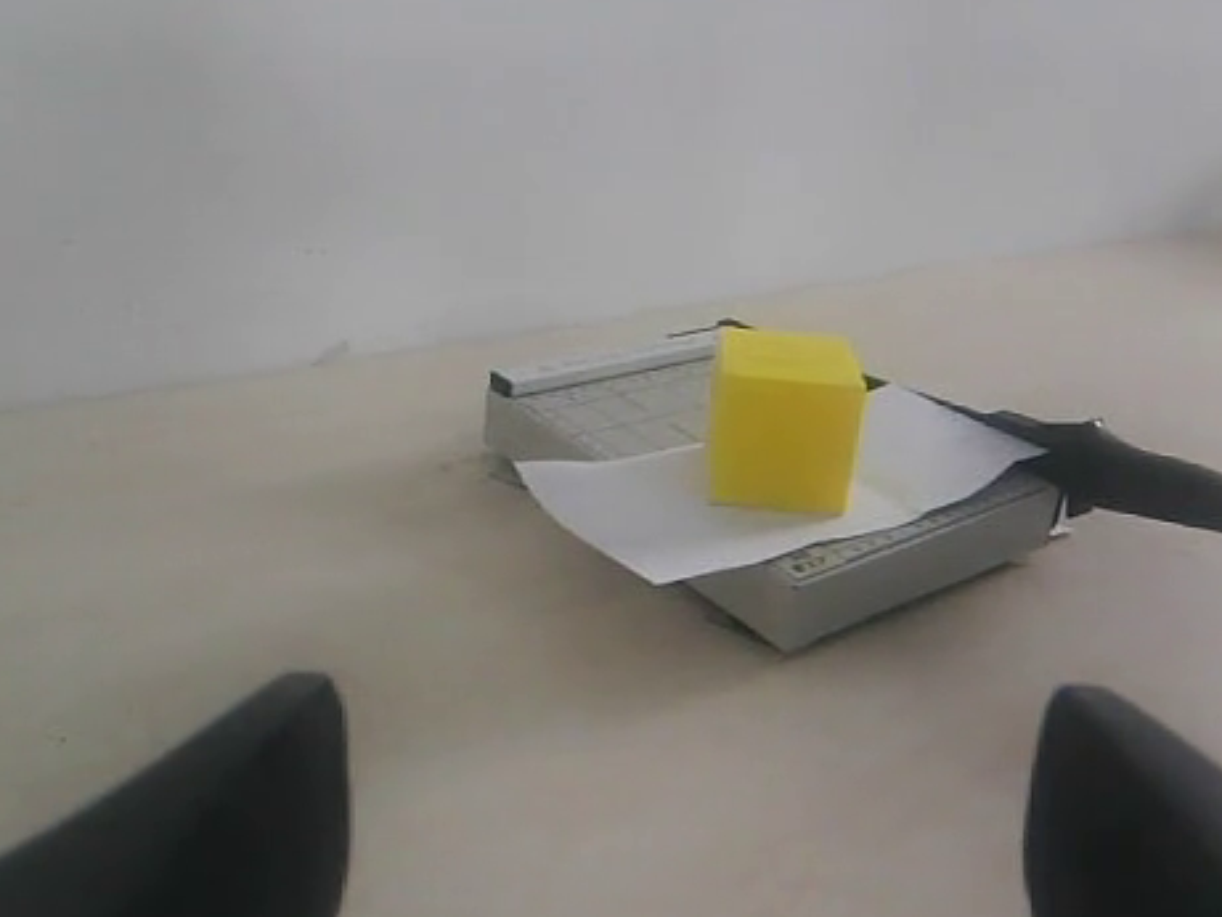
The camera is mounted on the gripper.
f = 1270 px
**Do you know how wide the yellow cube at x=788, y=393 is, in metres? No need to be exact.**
0.06 metres or so.

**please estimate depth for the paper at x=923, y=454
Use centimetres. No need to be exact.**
The depth is 62 centimetres.

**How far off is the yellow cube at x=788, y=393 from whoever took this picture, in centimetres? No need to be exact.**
Maybe 53 centimetres.

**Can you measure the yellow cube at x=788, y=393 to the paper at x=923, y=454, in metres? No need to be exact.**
They're about 0.12 metres apart.

